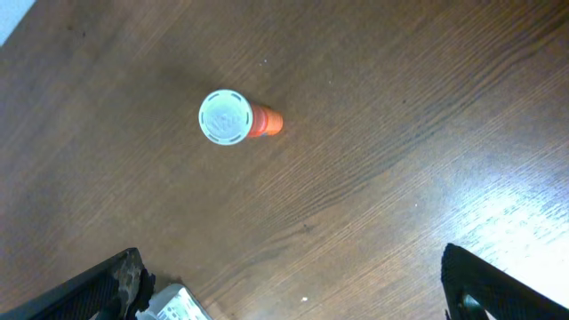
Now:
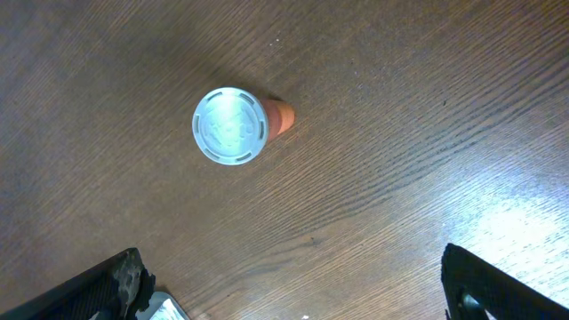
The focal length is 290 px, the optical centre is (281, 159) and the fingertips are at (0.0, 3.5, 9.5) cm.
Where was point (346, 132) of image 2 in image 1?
[326, 131]
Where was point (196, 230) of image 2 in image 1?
[206, 225]
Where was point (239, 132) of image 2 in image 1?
[232, 120]
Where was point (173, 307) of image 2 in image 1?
[188, 296]
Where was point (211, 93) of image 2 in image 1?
[210, 95]
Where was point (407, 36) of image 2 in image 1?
[368, 50]
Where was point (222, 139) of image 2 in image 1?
[220, 125]
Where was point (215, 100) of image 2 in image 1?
[214, 99]
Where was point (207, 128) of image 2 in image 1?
[209, 119]
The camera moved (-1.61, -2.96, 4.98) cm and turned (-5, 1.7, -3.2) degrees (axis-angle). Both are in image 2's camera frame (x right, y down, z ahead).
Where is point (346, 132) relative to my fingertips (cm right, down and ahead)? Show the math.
In image 1: (326, 131)
Lens distortion: small
Corrected for the turn = (326, 131) rotated by (5, -1.7, 3.2) degrees = (320, 108)
Shift in x = 320 - 346 = -26 px
Pixels from centre = 320 - 281 = 39 px
Depth = (focal length * move right - pixels from centre * move ahead) / shift = (290 * (-1.61) - 39 * 4.98) / (-26) = (-466.9 - 194.22) / (-26) = -661.12 / (-26) = 25.4 cm
Right of the camera = (x - centre x) * depth / focal length = (346 - 281) * 25.4 / 290 = 5.7 cm
Down from the camera = (y - centre y) * depth / focal length = (132 - 159) * 25.4 / 290 = -2.4 cm
From the fingertips = (right, down, depth) - fingertips = (5.7, -2.4, 25.4) - (0.0, 3.5, 9.5) = (5.7, -5.9, 15.9) cm
Between the fingers? no
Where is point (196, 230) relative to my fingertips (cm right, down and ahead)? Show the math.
In image 1: (206, 225)
Lens distortion: small
Corrected for the turn = (206, 225) rotated by (5, -1.7, 3.2) degrees = (195, 195)
Shift in y = 195 - 230 = -35 px
Pixels from centre = 195 - 159 = 36 px
Depth = (focal length * move down - pixels from centre * move ahead) / shift = (290 * (-2.96) - 36 * 4.98) / (-35) = (-858.4 - 179.28) / (-35) = -1037.68 / (-35) = 29.6 cm
Right of the camera: about -8.9 cm
Down from the camera: about 7.4 cm
From the fingertips = (right, down, depth) - fingertips = (-8.9, 7.4, 29.6) - (0.0, 3.5, 9.5) = (-8.9, 3.9, 20.1) cm
Between the fingers? no
